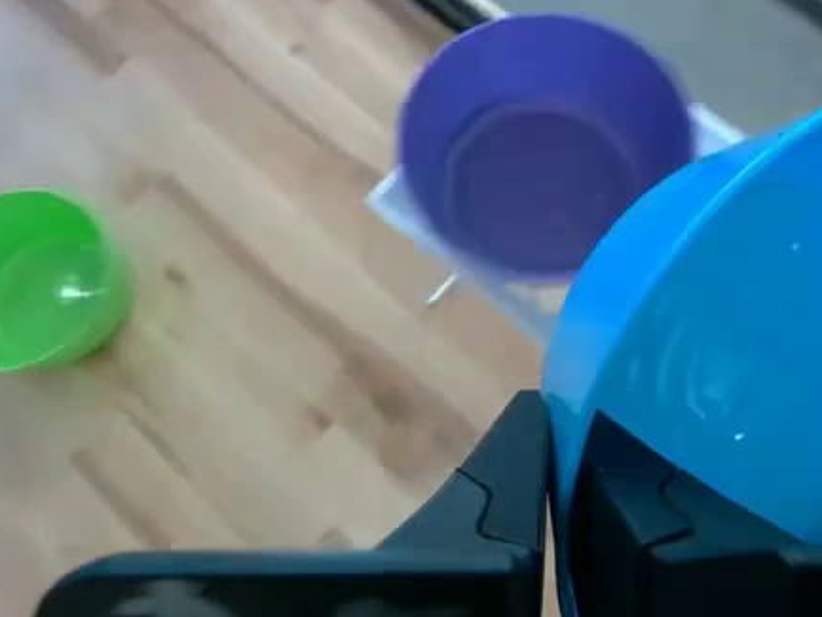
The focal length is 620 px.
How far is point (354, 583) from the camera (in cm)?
3.4
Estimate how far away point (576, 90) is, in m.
0.281
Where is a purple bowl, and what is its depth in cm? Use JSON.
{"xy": [545, 122], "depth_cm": 28.9}
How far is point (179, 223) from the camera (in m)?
0.439
